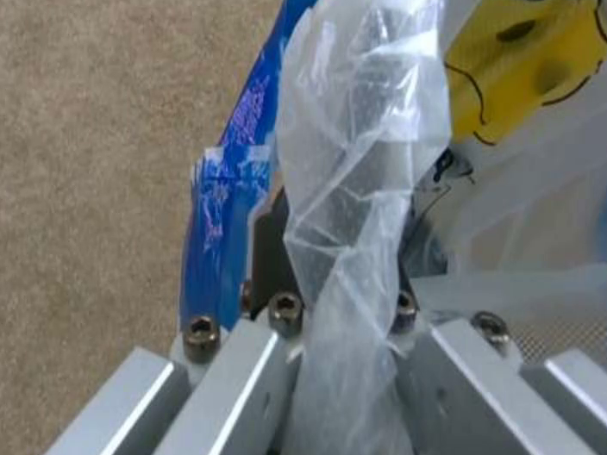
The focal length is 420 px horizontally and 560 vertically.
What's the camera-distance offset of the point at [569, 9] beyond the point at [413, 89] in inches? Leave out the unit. 3.4
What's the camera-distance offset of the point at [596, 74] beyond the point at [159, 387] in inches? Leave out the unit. 4.8
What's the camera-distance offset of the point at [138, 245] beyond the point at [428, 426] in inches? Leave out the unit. 11.4
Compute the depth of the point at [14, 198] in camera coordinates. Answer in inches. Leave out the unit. 13.9
